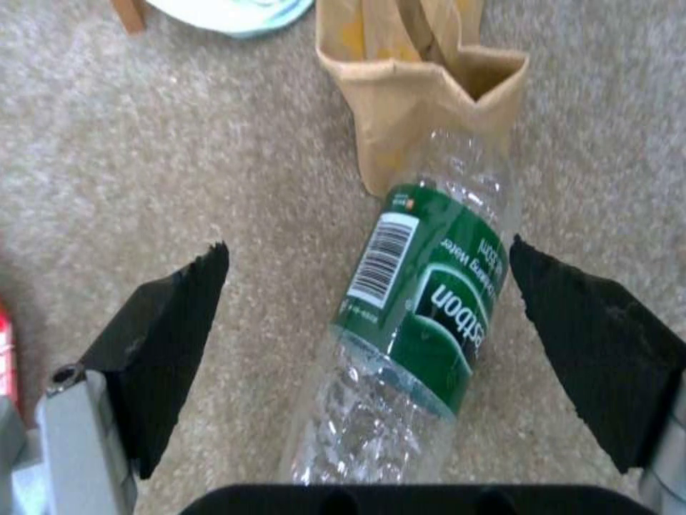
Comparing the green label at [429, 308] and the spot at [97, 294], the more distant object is the spot at [97, 294].
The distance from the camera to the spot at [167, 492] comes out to 0.169 m.
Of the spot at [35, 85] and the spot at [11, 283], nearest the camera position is the spot at [11, 283].
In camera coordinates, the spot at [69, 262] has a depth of 0.205 m.
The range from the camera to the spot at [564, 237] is 0.196 m.
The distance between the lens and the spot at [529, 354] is 0.181 m.
